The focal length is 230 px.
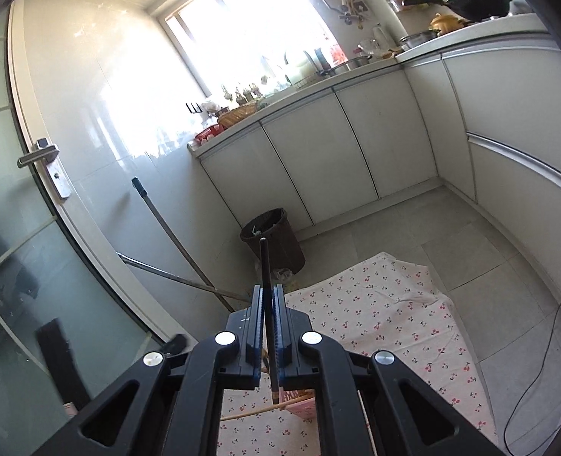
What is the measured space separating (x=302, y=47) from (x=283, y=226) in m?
1.200

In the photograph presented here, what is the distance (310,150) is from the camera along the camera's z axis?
3.698ft

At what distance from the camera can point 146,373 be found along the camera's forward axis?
5.1cm

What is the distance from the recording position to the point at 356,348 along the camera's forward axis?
41.2cm

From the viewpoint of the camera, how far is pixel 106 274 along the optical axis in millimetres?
420

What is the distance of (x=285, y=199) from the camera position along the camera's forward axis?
50.20 inches

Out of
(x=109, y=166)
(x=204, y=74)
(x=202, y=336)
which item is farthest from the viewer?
(x=204, y=74)

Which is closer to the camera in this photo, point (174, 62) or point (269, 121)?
point (269, 121)

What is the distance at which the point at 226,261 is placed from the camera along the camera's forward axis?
111.3 centimetres

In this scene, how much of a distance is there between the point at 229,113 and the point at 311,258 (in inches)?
36.46

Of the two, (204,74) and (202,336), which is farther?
(204,74)

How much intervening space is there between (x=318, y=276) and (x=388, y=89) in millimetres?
1006

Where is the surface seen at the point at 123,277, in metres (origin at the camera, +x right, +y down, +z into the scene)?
(-0.379, 0.117, 0.461)

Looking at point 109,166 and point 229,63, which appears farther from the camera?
point 229,63

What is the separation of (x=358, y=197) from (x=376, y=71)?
692 mm

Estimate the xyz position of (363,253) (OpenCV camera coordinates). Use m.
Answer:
(0.400, 0.118, 1.066)

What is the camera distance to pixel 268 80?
1470mm

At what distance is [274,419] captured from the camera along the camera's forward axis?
0.343 meters

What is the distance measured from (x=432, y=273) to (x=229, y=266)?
91.6 centimetres

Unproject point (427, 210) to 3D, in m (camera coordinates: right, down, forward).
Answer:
(0.784, -0.101, 1.061)

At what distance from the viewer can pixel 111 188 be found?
617 mm

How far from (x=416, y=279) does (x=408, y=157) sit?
0.837 m

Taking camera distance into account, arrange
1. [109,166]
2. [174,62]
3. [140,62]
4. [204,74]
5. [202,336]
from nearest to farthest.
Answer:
[109,166]
[202,336]
[140,62]
[174,62]
[204,74]
